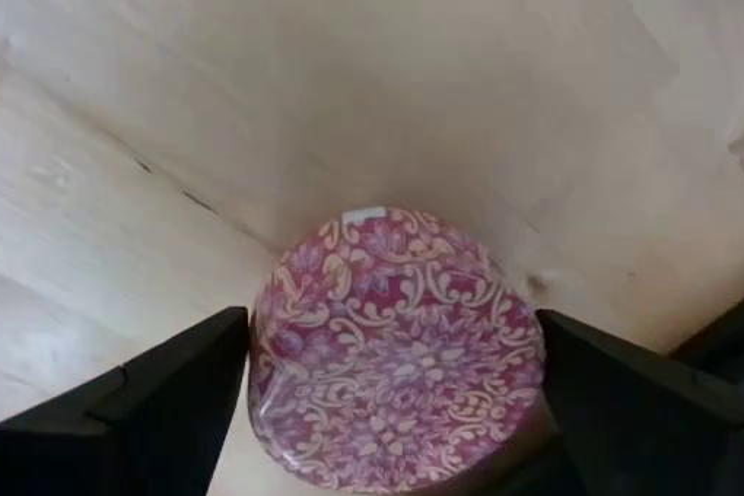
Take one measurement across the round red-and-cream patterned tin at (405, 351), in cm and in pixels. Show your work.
Physical size ≈ 5.7 cm
Edge pixels: (251, 345), (543, 357)
Size in pixels = √((543 - 251)² + (357 - 345)²) = 292 px
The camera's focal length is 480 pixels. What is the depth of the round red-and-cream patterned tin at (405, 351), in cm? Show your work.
Depth = focal length · physical size / size in pixels = 480 · 5.7 / 292 = 9.4 cm
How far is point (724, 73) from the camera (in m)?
0.106
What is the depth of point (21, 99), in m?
0.094
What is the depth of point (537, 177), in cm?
11.4
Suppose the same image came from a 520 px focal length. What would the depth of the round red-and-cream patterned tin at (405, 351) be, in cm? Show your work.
Depth = focal length · physical size / size in pixels = 520 · 5.7 / 292 = 10.2 cm
